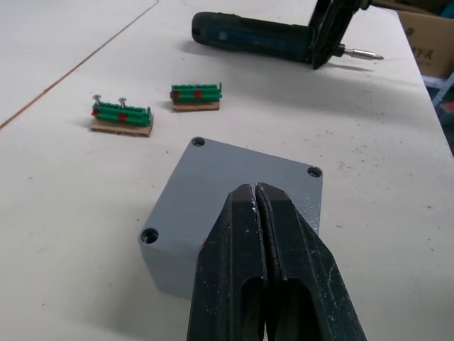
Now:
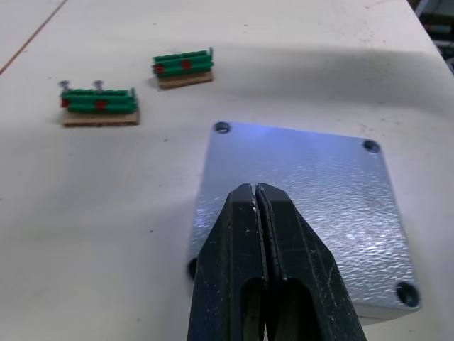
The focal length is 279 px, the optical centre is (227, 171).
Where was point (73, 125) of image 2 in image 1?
[98, 130]
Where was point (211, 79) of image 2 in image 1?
[218, 109]
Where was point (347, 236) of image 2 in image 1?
hidden
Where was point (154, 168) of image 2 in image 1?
[152, 172]
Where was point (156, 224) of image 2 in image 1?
[143, 214]
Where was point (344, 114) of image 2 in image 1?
[327, 150]
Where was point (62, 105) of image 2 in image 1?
[93, 113]
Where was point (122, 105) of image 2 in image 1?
[138, 119]
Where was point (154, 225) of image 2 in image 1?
[141, 215]
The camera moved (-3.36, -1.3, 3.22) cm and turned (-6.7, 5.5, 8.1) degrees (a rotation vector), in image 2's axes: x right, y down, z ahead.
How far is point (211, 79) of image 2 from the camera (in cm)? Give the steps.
In image 1: (218, 109)
Lens distortion: small
With the camera's turn undone = (218, 109) rotated by (6.7, -5.5, -8.1) degrees = (179, 77)
Parallax in x = 179 - 211 = -32 px
Pixels from centre = 179 - 227 = -48 px
Depth = (focal length · move right - pixels from centre · move ahead) / parallax = (279 · (-3.36) - (-48) · 3.22) / (-32) = (-937.44 - (-154.56)) / (-32) = -782.88 / (-32) = 24.5 cm
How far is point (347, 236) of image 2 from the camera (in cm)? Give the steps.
In image 1: hidden, so can't triangulate
Depth by eye ≈ 10.2 cm
